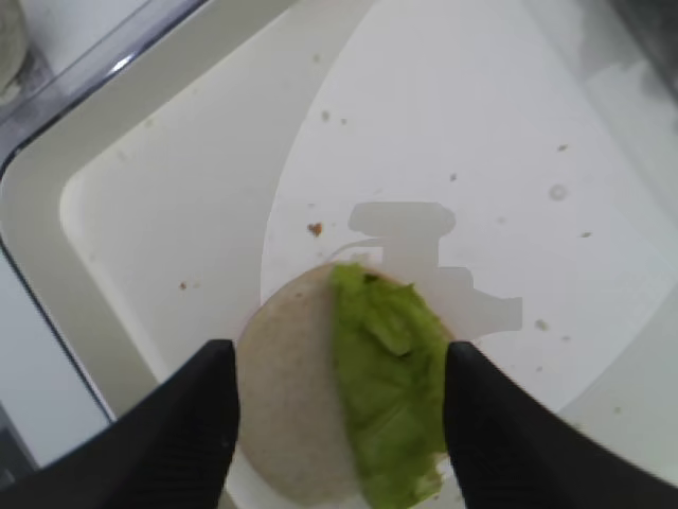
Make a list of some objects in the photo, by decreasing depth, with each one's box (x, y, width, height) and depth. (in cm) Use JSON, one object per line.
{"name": "white tray", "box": [0, 0, 678, 478], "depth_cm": 19.7}
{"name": "round beige bread slice", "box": [237, 265, 122, 242], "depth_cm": 19.5}
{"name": "green lettuce leaf", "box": [332, 265, 116, 244], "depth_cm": 18.9}

